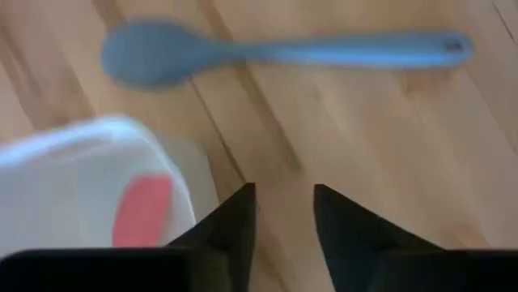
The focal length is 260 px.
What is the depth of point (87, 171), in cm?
20.1
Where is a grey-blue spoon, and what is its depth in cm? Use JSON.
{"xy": [282, 49], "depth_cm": 19.2}
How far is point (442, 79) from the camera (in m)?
0.180
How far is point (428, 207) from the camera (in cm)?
18.3
